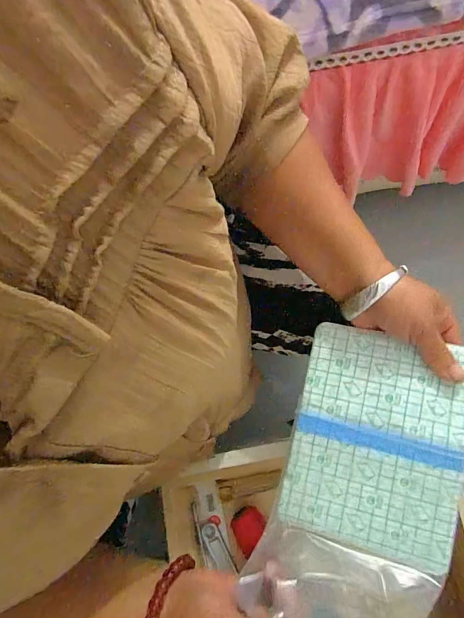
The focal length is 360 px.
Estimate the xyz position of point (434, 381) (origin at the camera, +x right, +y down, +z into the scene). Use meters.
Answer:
(0.161, 0.058, 0.264)

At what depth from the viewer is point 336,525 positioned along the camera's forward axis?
266 mm

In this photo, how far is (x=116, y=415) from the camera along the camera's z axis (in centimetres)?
18.2

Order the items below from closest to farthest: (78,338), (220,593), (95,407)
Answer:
1. (78,338)
2. (95,407)
3. (220,593)

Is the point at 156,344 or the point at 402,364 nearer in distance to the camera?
the point at 156,344

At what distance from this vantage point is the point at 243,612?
222 mm

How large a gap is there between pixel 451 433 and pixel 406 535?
85mm

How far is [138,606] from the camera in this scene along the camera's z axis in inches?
10.00

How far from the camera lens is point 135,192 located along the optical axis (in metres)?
0.142

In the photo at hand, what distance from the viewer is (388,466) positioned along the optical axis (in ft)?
0.856

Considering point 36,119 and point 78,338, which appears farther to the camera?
point 78,338

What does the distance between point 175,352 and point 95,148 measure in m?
0.097

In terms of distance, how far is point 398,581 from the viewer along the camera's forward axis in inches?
9.37

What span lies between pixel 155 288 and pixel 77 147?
6.1 cm

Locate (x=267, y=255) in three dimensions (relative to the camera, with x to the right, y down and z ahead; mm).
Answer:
(39, -53, 372)

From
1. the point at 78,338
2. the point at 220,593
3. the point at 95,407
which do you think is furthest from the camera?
the point at 220,593

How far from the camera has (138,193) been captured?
14.3cm

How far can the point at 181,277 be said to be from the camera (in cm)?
17.5

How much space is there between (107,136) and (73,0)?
1.35 inches

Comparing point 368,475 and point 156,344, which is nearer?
point 156,344

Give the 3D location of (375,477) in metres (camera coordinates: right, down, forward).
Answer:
(0.113, 0.132, 0.263)

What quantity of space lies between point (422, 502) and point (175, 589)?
0.630 feet

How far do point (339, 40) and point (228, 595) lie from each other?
1.678ft
